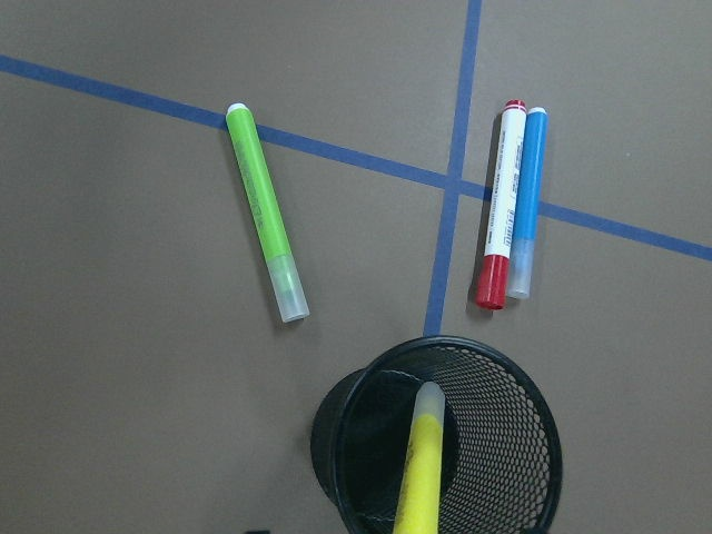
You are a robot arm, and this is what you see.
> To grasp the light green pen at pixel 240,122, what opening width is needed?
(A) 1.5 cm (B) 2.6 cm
(A) 1.5 cm
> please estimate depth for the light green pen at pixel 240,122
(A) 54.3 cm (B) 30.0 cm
(B) 30.0 cm
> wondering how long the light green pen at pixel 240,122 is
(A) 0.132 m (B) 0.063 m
(A) 0.132 m
